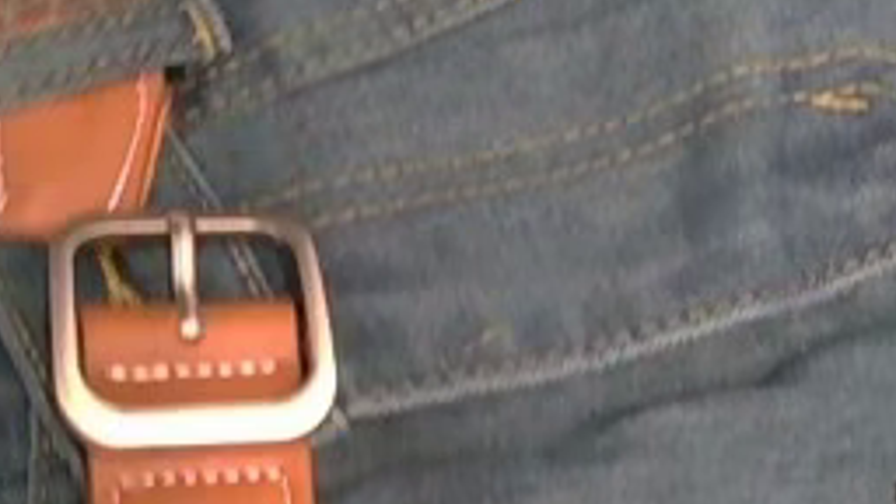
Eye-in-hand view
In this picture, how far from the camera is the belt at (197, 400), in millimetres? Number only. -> 193
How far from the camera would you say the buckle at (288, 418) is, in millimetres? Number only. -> 193
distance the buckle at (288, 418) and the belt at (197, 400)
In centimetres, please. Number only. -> 1.3
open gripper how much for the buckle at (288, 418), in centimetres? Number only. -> 3.9
